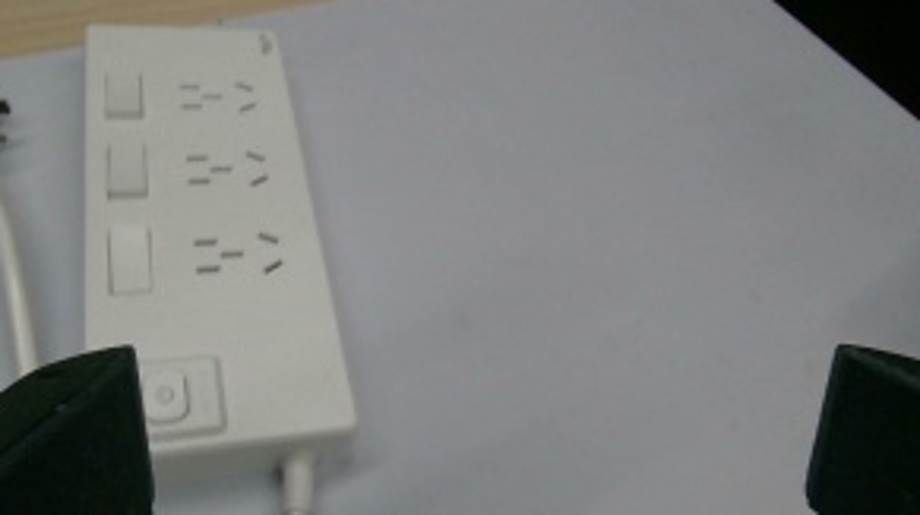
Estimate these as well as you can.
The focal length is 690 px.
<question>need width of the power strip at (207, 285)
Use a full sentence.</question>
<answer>Side to side, the width of the power strip at (207, 285) is about 8.3cm.</answer>
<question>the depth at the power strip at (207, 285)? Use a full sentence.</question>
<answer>The camera sees the power strip at (207, 285) at a depth of 24.3cm.</answer>
